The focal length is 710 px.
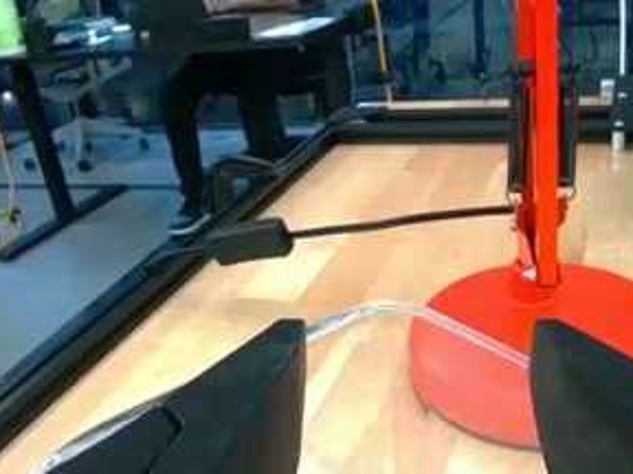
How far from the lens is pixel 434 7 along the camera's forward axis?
3.40 m

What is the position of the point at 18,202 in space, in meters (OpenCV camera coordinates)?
(-1.413, -0.163, 3.443)

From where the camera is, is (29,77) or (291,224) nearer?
(291,224)

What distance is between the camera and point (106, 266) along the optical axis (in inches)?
107.91

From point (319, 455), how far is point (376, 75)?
2883 mm

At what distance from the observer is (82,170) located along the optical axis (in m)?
3.69

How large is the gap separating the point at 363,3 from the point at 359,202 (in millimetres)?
2169

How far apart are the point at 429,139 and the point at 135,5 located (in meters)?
1.76

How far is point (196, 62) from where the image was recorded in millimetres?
2548

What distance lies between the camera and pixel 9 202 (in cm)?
343.0

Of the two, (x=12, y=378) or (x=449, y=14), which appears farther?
(x=449, y=14)

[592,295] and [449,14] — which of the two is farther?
[449,14]

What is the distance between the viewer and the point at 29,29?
8.182 feet

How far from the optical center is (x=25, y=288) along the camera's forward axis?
8.718 feet

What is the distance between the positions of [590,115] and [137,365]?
561 millimetres

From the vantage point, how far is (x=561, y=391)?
0.298 feet

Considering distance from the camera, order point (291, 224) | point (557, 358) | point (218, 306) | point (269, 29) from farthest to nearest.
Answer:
point (269, 29), point (291, 224), point (218, 306), point (557, 358)

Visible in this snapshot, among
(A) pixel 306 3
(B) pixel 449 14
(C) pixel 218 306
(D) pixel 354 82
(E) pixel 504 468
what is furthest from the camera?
(B) pixel 449 14

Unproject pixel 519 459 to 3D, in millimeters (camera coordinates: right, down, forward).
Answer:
(99, 108, 342)

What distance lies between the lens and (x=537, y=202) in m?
0.35

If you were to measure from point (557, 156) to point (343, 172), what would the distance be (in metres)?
0.43

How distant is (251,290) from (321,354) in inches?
4.32

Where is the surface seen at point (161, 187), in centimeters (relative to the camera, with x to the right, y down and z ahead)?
(-74.2, -23.9, 346.7)
